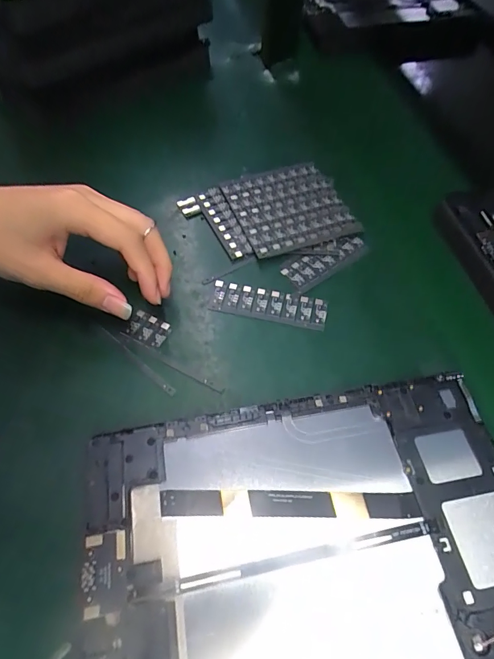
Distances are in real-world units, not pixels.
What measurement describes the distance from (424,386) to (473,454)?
0.049m

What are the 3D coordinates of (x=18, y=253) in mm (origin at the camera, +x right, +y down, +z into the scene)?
(-153, -51, 273)

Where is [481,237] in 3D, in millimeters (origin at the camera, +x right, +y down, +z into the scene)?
(206, -81, 358)

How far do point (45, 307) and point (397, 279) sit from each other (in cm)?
29.8

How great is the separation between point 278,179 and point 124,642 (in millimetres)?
395

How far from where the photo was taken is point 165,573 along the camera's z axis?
0.696 ft

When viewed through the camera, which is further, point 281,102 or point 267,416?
point 281,102

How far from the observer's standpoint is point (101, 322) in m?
0.328

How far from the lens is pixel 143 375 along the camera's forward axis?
0.302 meters

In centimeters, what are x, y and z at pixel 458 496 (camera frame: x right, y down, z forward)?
(12.2, 9.6, 23.5)

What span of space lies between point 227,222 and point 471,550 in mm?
315

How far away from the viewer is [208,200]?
1.357 ft

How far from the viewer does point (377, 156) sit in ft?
2.902

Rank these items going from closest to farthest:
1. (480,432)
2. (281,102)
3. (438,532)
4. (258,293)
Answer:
(438,532), (480,432), (258,293), (281,102)

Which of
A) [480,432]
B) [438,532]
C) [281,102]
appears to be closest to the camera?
[438,532]

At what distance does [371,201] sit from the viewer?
3.425 ft

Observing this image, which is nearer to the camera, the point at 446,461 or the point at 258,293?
the point at 446,461

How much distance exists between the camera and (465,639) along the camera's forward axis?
0.197 metres

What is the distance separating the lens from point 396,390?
269mm

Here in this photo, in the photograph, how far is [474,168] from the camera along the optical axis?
40.46 inches

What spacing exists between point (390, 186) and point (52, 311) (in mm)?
903

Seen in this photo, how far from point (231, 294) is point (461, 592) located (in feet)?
0.814
